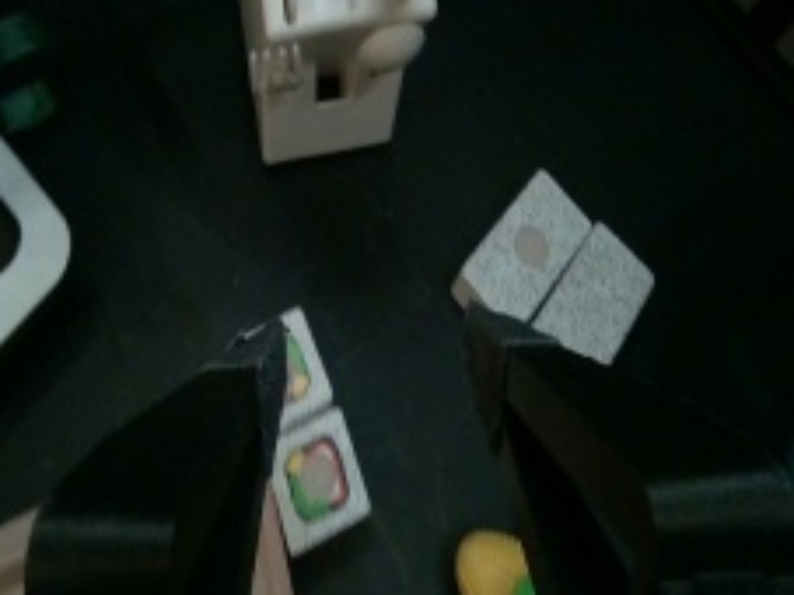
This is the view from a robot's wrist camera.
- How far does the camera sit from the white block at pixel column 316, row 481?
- 9.4 in
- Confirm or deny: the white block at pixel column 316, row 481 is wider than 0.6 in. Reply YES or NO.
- YES
